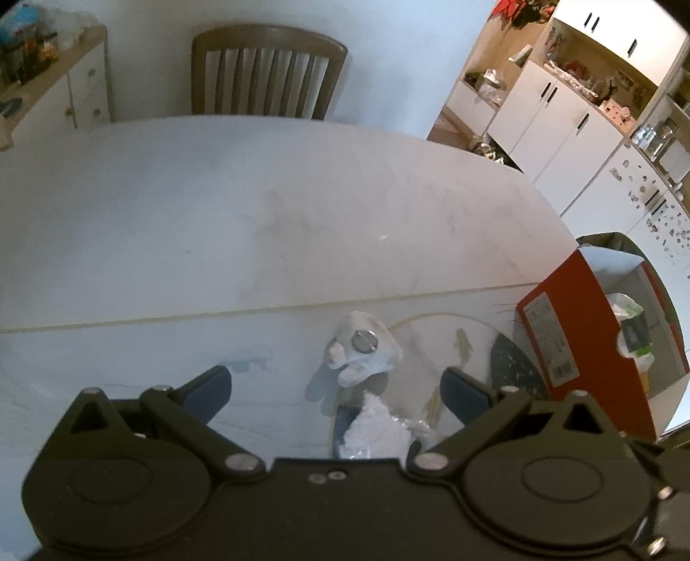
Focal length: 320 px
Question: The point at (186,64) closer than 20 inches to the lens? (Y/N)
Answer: N.

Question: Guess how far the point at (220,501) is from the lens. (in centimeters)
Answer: 4.7 centimeters.

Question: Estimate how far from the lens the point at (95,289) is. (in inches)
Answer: 8.3 inches.

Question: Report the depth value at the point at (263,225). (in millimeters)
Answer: 291 millimeters.

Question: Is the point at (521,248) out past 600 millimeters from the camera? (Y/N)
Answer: N.

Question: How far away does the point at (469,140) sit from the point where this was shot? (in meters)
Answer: 2.309 meters.

